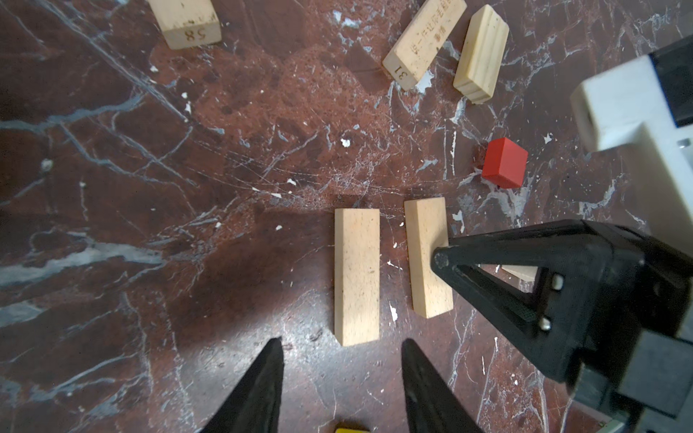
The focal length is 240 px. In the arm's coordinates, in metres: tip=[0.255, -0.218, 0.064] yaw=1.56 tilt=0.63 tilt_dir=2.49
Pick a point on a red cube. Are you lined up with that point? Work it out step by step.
Red cube: pixel (504, 163)
Where the gripper would land if it went straight down: (304, 309)
Offset right in the picture ≈ 0.156 m
Offset up in the picture ≈ 0.093 m
Picture right, in the arm's axes = (cos(yaw), sin(yaw)) = (cos(1.56), sin(1.56)) = (0.011, 1.000)
Picture up, in the arm's axes = (-sin(yaw), cos(yaw)) = (-1.000, 0.011)
Move = offset right × picture right + offset up × picture up = 0.156 × (0.011, 1.000) + 0.093 × (-1.000, 0.011) = (-0.091, 0.157) m
New position = tip + move = (0.255, -0.218) + (-0.091, 0.157) = (0.164, -0.061) m
Length of the move = √((-0.091)² + 0.157²) = 0.181 m
Lined up (within 0.02 m)? 0.181 ≥ 0.02, so no
